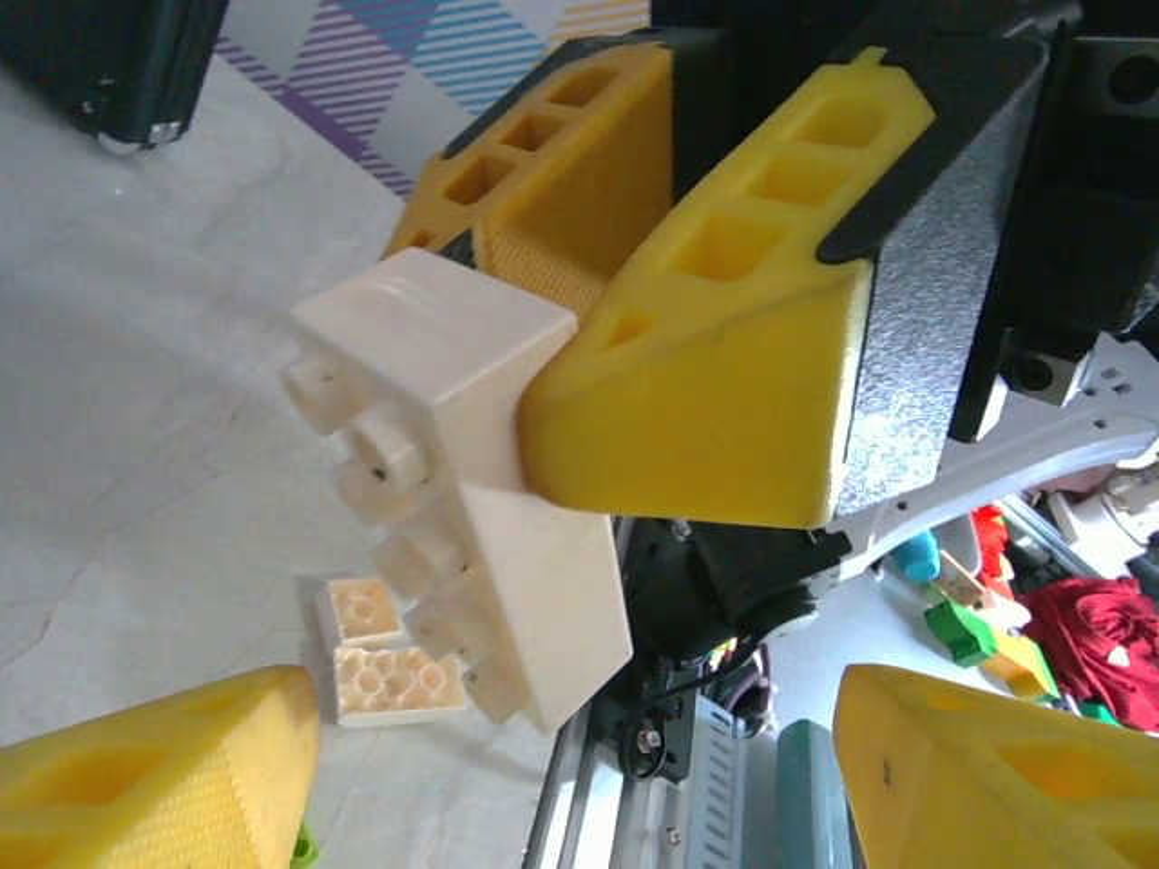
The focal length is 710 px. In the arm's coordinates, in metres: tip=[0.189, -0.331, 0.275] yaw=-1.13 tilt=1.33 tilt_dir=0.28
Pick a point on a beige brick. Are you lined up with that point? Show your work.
Beige brick: pixel (453, 417)
Spot straight below the gripper: (547, 724)
Error right in the image ≈ -0.034 m
Error up in the image ≈ 0.010 m
Image right, in the arm's axes = (cos(yaw), sin(yaw)) = (cos(-1.13), sin(-1.13)) = (0.427, -0.904)
Image up, in the arm's axes = (-sin(yaw), cos(yaw)) = (0.904, 0.427)
Move = error right * image right + error up * image up = -0.034 * (0.427, -0.904) + 0.010 * (0.904, 0.427) = (-0.005, 0.035) m
Goal = tip + move = (0.189, -0.331) + (-0.005, 0.035) = (0.184, -0.296) m
Distance to move = sqrt((-0.005)^2 + 0.035^2) = 0.035 m
Lined up (within 0.02 m)? 0.035 >= 0.02, so no
